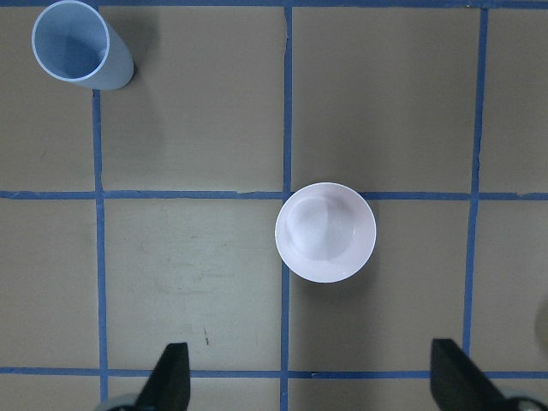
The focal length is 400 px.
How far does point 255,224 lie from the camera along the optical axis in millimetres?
517

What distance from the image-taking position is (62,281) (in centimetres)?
52.7

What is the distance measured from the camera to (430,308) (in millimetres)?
531

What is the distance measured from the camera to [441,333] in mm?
535

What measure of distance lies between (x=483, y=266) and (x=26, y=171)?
603mm

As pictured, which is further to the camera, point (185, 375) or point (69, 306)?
point (69, 306)

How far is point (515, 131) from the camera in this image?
0.502 m

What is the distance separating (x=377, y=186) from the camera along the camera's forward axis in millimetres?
512

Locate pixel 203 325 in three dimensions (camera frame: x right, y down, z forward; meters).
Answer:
(-0.104, 0.161, 0.533)

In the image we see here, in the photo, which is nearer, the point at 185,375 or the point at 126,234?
the point at 185,375

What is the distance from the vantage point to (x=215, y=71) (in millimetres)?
494

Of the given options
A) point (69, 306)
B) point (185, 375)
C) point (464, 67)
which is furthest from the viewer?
point (69, 306)

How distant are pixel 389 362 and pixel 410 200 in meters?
0.221

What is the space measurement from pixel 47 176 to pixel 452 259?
534 mm

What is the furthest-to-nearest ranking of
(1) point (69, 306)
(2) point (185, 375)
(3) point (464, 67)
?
(1) point (69, 306) > (3) point (464, 67) > (2) point (185, 375)

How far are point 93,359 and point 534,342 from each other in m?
0.596

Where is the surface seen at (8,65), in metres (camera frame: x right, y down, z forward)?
(-0.338, -0.173, 0.495)

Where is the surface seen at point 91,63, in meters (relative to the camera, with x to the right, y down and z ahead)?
(-0.236, -0.175, 0.496)

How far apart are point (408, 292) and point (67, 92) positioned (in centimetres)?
50.6

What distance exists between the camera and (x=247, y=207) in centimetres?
51.4

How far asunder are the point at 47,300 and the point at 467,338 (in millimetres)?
563

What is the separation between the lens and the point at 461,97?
497 mm
